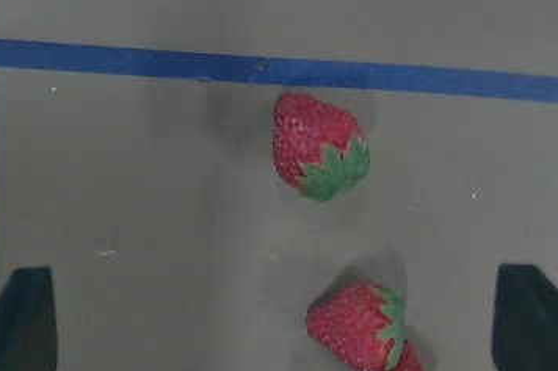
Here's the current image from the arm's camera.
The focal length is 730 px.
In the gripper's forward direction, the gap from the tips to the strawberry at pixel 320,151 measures 3.4 inches.
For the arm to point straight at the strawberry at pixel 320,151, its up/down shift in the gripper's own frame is 0.3 inches up.
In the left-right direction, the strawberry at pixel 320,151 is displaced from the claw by 0.8 inches to the right.
